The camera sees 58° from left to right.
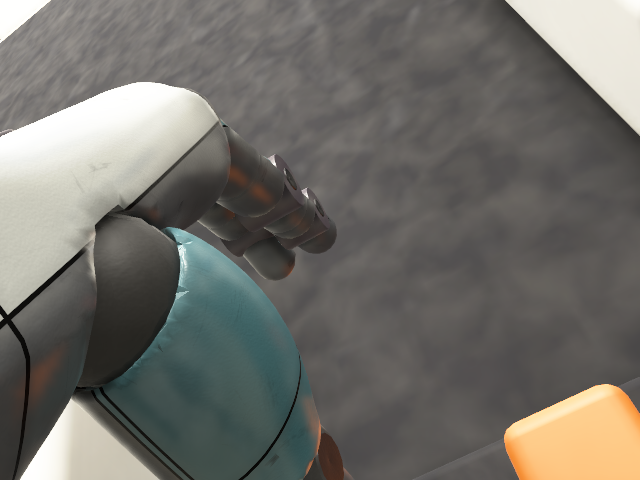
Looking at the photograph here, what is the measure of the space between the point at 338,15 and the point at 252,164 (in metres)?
0.631

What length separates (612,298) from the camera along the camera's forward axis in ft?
1.293

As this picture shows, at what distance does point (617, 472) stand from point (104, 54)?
43.78 inches

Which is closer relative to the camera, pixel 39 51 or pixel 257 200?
pixel 257 200

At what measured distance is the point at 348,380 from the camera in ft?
1.540

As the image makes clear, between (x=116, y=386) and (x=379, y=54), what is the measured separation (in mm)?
625

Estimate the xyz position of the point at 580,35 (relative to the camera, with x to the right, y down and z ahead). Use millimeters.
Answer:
(187, -147, 417)

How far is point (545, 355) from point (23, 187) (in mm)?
381

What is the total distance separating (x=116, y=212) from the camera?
0.350 feet

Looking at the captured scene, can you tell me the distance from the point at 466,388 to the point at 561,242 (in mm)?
130

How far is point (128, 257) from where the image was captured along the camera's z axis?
93 mm

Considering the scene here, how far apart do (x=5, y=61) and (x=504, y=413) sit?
148.2 centimetres

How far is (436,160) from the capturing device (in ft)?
1.766

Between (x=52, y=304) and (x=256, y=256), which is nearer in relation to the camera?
(x=52, y=304)

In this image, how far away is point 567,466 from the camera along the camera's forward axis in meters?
0.258

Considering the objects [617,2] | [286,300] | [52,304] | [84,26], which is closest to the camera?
[52,304]

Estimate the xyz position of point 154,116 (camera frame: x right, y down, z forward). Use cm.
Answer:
(-3.5, -2.6, 12.3)

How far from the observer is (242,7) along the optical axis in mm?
904

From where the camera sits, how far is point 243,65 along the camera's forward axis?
0.812 meters

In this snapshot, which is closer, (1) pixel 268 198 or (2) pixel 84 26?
(1) pixel 268 198

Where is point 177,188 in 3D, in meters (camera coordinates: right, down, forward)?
(-0.030, -0.011, 0.120)

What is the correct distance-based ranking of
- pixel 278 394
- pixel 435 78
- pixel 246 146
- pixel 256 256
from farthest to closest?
1. pixel 435 78
2. pixel 256 256
3. pixel 246 146
4. pixel 278 394

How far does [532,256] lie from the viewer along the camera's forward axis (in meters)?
0.440
